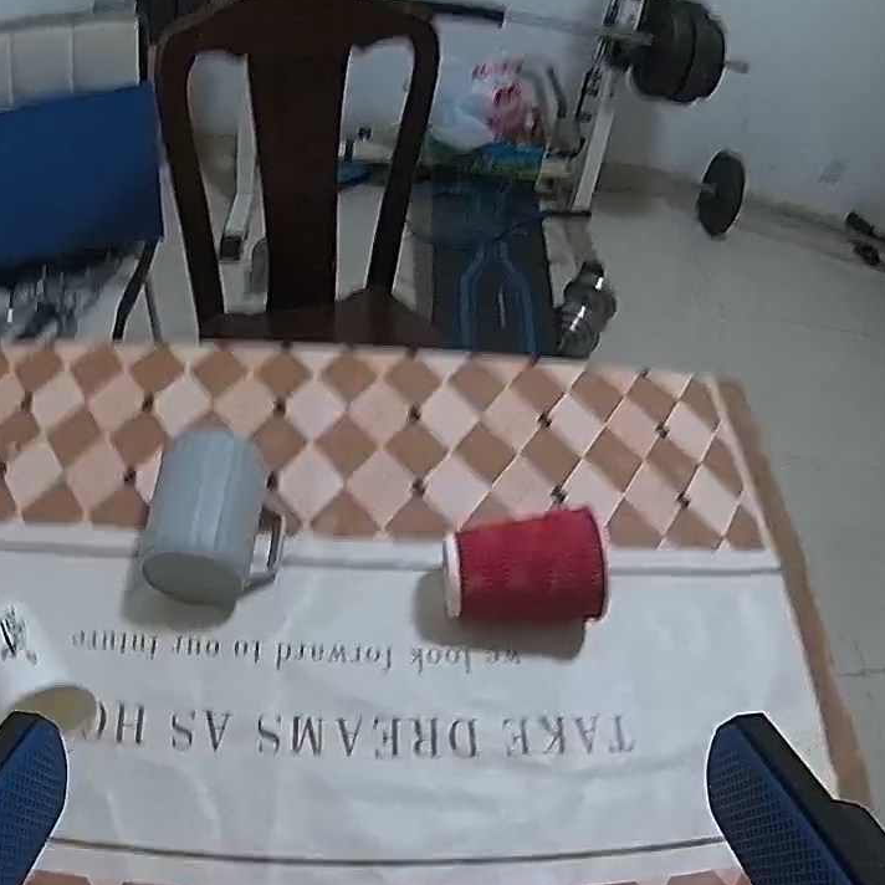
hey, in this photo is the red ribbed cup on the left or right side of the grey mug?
Right.
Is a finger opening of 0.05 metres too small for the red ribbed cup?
Yep.
